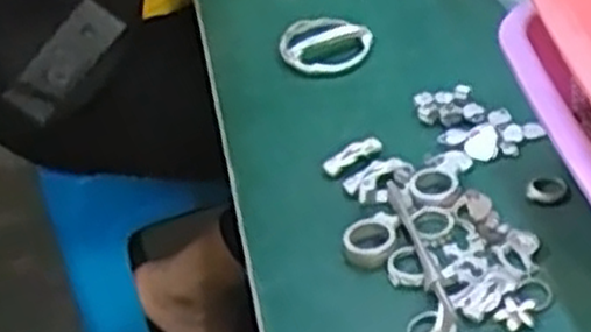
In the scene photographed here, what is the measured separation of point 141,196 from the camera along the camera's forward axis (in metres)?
0.98

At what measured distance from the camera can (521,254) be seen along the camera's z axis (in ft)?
1.41

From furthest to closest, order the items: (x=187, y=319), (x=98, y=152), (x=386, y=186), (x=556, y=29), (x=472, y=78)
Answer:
(x=187, y=319) → (x=98, y=152) → (x=472, y=78) → (x=386, y=186) → (x=556, y=29)

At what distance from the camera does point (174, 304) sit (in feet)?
3.41

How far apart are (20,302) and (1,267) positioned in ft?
0.26

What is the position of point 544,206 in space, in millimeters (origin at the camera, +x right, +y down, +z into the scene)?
(126, 21, 458)

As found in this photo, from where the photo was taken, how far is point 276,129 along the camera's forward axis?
56.1 cm

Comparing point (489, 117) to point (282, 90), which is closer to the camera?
point (489, 117)

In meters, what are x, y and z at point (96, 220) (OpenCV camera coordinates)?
(-0.211, 0.058, 1.004)

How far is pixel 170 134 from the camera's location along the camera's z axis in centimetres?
92.7

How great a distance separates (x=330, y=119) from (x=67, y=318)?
1166 millimetres

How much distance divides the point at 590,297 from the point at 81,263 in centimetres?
74.2

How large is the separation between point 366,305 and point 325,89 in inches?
7.73

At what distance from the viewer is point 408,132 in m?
0.53

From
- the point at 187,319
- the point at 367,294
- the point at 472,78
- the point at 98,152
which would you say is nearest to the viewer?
the point at 367,294

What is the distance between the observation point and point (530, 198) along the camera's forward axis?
1.525ft

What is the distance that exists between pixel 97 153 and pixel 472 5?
0.45 metres

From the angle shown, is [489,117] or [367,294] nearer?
[367,294]

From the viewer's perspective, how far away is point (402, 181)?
483mm

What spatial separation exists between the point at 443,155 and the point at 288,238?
9.7 cm

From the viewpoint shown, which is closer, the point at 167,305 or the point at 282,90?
the point at 282,90

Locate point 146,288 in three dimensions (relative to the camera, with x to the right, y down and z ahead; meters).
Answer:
(-0.166, 0.137, 1.052)

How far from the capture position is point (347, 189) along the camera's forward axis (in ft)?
1.60
